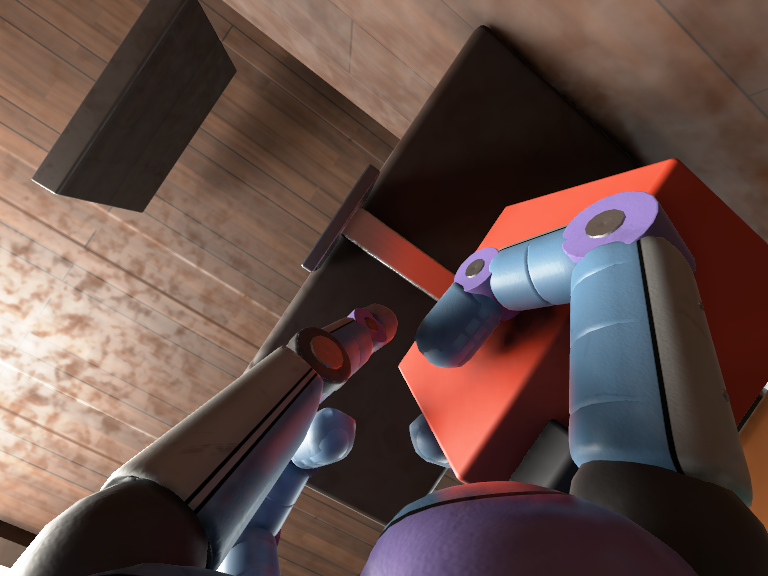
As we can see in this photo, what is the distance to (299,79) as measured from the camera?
0.96 m

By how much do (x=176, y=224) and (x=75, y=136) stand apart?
37.3cm

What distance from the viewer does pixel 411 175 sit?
0.984 feet

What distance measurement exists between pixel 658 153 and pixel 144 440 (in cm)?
139.1

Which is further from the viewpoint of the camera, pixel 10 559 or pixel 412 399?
pixel 10 559

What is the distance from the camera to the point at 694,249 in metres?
0.10

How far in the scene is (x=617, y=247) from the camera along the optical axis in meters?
0.07

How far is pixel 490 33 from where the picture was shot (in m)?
0.30

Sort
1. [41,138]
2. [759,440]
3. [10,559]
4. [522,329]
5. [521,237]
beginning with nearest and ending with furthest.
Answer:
1. [522,329]
2. [521,237]
3. [759,440]
4. [41,138]
5. [10,559]

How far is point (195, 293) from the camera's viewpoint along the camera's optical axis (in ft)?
3.21

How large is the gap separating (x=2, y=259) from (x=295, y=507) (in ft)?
3.83

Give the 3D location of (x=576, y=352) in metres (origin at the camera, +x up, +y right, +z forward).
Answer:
(-0.013, 0.039, 0.064)

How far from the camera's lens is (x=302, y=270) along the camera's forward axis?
1015 millimetres

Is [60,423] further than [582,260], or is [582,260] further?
[60,423]

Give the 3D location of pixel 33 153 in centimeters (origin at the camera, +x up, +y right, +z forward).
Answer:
(37.7, -98.2, 87.9)

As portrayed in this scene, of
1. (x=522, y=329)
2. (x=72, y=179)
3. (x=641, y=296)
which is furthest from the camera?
(x=72, y=179)

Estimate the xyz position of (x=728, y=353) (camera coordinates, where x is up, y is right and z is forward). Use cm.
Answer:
(-2.2, 11.5, 10.5)

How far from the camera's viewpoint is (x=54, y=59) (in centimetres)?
86.4

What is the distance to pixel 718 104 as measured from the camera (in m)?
0.24

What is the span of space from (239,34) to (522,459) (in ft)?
4.06

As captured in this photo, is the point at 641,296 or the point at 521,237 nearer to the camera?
the point at 641,296

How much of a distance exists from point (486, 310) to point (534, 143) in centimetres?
28.3

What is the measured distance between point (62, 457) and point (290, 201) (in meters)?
1.06
